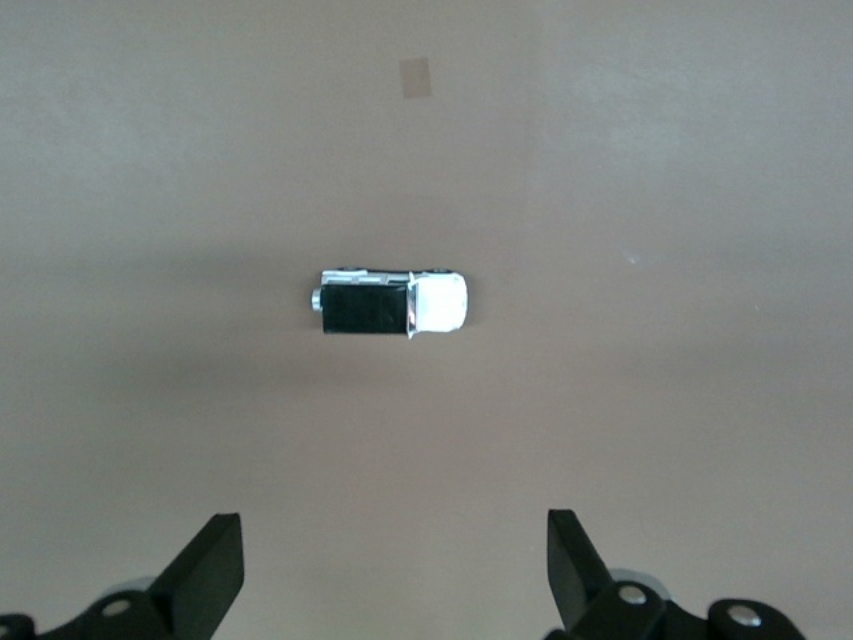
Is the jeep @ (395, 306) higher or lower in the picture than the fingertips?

Higher.

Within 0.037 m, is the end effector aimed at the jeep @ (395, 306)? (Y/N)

N.

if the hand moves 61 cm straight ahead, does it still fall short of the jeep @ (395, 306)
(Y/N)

N.

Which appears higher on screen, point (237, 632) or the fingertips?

The fingertips.

